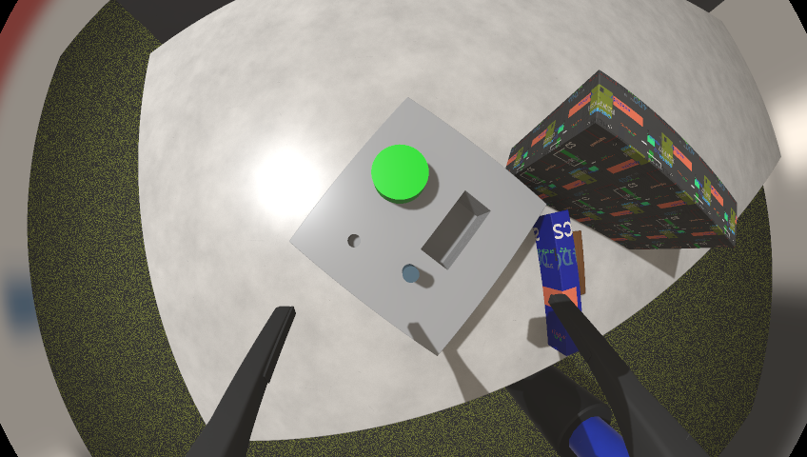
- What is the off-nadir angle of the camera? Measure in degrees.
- 4 degrees
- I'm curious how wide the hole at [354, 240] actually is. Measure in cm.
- 1 centimeter
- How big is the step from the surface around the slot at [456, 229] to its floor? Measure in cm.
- 4 centimeters
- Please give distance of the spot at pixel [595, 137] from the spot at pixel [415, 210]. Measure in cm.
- 14 centimeters
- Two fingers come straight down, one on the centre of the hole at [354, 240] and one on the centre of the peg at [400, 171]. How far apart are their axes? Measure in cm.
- 6 centimeters
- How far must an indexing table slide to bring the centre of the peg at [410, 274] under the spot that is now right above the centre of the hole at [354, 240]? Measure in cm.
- 5 centimeters
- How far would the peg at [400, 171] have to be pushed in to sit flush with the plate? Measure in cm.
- 2 centimeters
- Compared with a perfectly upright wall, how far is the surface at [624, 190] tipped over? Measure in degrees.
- 0 degrees
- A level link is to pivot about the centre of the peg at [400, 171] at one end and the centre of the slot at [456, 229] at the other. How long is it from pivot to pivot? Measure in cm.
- 6 centimeters
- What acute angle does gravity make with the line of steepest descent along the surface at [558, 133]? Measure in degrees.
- 0 degrees
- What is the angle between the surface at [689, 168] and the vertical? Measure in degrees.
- 90 degrees
